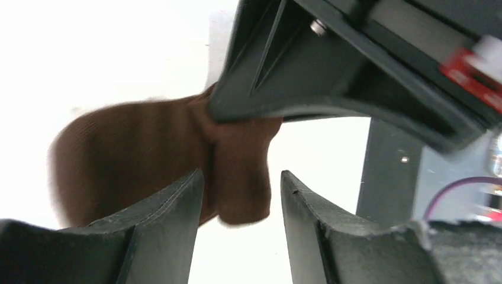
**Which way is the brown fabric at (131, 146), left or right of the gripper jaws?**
For the brown fabric at (131, 146), it's left.

